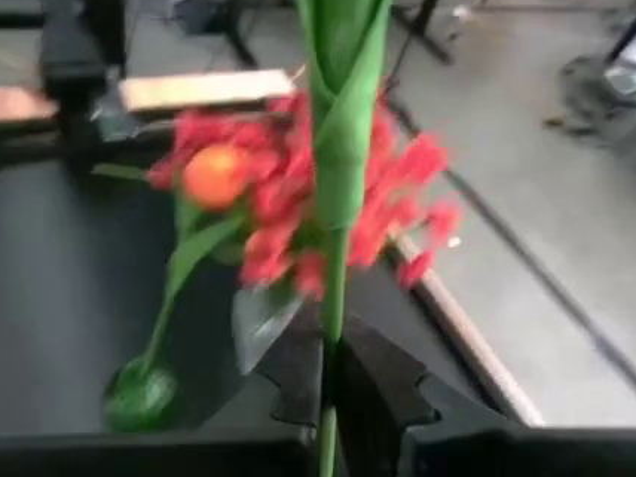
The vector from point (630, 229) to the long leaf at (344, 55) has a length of 295 cm.
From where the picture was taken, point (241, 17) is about 293 cm away.
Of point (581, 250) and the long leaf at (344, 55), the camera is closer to the long leaf at (344, 55).
